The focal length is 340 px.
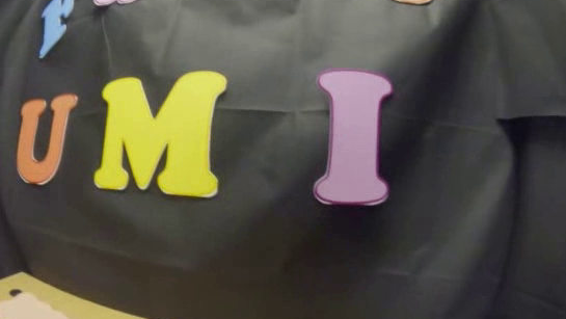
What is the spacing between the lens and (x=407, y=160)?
0.691 metres

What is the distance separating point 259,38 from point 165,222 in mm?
515

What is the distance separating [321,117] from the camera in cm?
70.0

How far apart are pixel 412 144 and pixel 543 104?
339 mm

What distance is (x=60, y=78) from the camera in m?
0.786

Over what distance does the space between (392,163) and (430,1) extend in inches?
19.16

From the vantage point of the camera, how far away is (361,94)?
697 mm

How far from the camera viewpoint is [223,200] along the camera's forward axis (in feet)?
2.354

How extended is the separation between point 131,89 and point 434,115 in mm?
695

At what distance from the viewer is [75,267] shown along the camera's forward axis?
742 millimetres

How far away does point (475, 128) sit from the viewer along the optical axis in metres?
0.689

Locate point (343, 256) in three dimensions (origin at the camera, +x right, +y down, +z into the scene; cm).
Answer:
(13.0, 22.8, 69.1)

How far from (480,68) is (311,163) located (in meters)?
0.498

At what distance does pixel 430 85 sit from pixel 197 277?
721 mm

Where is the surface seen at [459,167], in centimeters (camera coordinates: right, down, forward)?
(38.6, 0.4, 68.2)

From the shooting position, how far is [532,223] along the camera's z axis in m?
0.625

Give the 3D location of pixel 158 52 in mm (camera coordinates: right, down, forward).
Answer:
(-291, -305, 753)

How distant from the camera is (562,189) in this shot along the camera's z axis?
1.810ft
